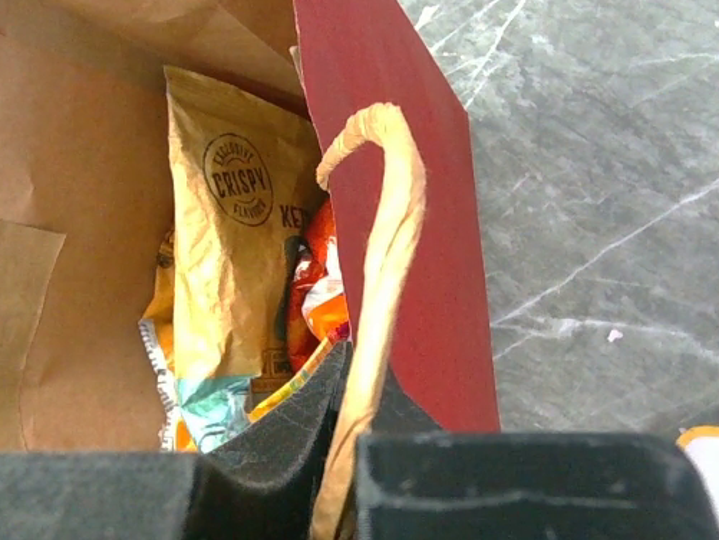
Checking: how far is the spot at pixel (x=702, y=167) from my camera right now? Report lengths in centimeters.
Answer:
38.0 centimeters
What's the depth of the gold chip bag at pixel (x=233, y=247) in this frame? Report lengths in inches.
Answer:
9.9 inches
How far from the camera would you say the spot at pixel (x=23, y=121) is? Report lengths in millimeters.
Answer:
225 millimeters
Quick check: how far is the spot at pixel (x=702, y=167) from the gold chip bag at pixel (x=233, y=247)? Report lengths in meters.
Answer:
0.325 meters
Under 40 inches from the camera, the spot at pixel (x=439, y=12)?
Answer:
Yes
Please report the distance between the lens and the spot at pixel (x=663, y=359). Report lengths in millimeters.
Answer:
372 millimeters
